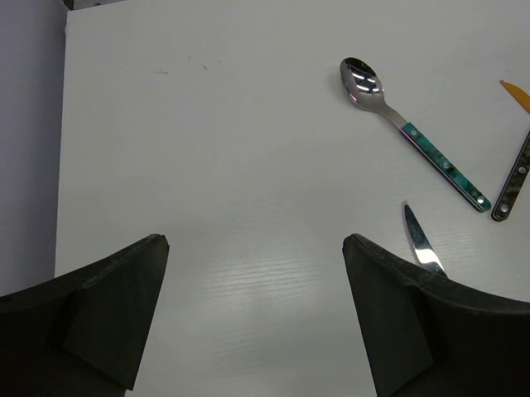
Question: Suppose the image were accidentally flipped left-to-right. On which side of centre would the teal handle then be, left or right?
Answer: left

Question: If air were blown at the teal handle from the photo's middle outward, which way would the teal handle be pushed, right or left?
Answer: right

